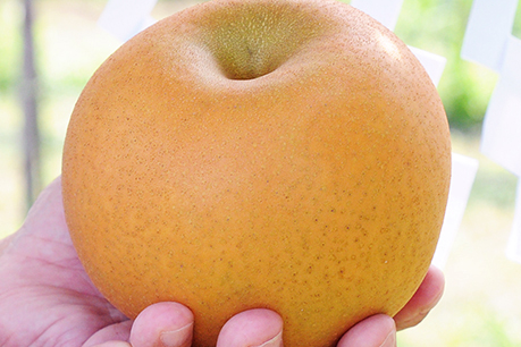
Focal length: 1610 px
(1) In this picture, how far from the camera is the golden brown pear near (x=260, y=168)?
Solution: I'd say 60.0 cm.
